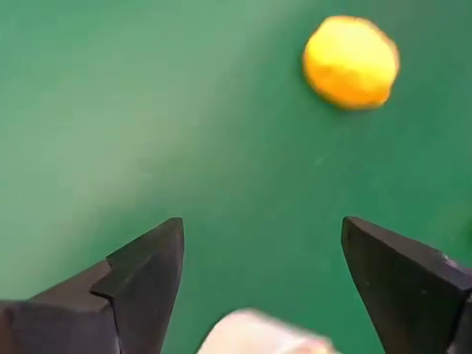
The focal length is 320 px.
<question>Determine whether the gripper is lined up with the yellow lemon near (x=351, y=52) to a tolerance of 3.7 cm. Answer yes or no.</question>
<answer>no</answer>
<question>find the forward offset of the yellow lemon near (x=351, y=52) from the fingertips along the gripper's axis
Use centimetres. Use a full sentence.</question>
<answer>The approach-axis offset between the TCP and the yellow lemon near (x=351, y=52) is 12.6 cm.</answer>
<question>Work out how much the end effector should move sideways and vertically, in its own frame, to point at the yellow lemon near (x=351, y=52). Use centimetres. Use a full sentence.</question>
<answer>The alignment correction needed for the yellow lemon near (x=351, y=52) in the tool frame is 6.6 cm to the right and 6.3 cm up.</answer>
